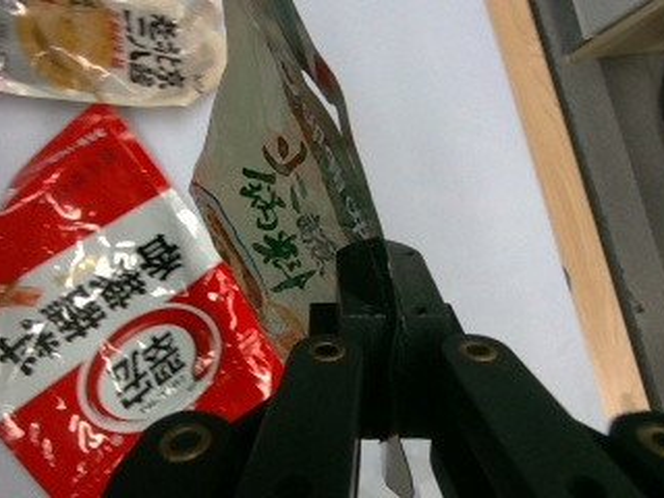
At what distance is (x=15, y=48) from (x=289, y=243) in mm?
232

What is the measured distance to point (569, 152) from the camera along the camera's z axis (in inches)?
18.99

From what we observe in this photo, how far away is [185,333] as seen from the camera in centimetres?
28.5

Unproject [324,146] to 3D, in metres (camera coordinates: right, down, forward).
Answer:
(-0.002, -0.023, 0.101)

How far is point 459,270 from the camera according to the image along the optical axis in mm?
380

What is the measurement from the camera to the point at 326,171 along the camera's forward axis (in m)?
0.10

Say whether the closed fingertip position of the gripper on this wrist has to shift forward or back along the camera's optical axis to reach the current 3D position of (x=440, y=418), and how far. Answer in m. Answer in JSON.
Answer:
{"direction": "back", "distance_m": 0.040}

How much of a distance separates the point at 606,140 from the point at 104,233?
1.56 m

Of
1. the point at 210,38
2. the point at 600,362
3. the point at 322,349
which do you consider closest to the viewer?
the point at 322,349

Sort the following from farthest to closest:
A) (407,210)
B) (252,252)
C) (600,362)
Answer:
(600,362), (407,210), (252,252)

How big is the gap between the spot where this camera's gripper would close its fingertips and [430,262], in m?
0.27

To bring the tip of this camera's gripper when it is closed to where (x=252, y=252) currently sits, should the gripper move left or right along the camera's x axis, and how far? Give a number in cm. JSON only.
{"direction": "left", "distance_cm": 3.8}

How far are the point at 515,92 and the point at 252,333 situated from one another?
1.188 feet

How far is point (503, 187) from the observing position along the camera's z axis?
16.24 inches

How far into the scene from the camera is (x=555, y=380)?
0.40 metres

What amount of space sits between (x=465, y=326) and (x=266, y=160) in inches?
11.53

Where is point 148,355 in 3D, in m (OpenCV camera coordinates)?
(-0.112, 0.065, 0.275)

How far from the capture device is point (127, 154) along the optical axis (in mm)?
280

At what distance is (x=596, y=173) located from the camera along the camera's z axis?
1.37m

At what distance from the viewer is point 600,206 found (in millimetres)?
1361

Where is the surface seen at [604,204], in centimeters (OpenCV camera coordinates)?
(83.7, -13.7, 136.8)

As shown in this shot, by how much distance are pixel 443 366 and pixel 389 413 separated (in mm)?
17

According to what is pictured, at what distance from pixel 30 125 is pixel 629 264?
5.120ft

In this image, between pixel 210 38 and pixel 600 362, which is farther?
pixel 600 362

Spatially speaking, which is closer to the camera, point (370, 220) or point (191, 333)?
point (370, 220)

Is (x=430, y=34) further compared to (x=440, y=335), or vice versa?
(x=430, y=34)

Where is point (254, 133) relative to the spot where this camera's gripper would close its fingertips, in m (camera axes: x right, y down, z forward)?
(-0.032, -0.039, 0.016)
